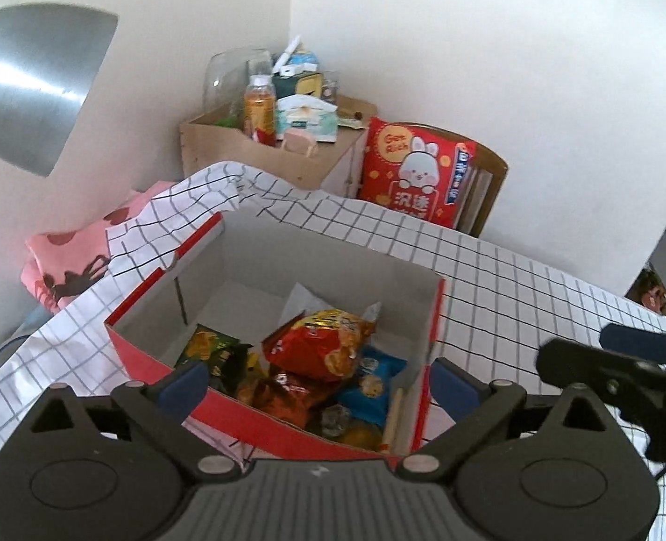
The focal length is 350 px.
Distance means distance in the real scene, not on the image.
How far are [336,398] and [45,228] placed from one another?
0.528 metres

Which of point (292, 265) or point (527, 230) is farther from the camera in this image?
point (527, 230)

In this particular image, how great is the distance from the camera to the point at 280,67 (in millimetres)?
877

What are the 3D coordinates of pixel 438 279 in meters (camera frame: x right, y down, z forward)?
(0.114, 0.009, 0.368)

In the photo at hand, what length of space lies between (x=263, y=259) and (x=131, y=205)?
347 millimetres

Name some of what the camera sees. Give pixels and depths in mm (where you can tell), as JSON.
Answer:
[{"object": "dark green packet", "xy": [213, 348]}, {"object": "blue packet", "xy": [372, 383], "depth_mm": 334}, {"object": "red box", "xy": [248, 416], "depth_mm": 238}]

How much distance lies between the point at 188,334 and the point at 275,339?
0.464 feet

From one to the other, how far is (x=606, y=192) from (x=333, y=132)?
103.0 cm

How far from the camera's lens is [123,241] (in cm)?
46.0

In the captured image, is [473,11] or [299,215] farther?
[473,11]

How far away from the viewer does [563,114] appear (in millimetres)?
898

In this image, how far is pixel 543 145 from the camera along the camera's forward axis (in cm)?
98.8

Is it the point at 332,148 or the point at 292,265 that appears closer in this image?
the point at 292,265

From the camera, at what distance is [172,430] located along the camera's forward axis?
6.7cm

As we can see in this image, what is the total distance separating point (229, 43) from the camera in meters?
0.736

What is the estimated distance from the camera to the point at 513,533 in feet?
0.121

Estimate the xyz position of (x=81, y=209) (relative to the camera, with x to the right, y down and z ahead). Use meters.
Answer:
(-0.449, -0.112, 0.501)

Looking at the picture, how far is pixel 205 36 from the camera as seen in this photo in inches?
25.25
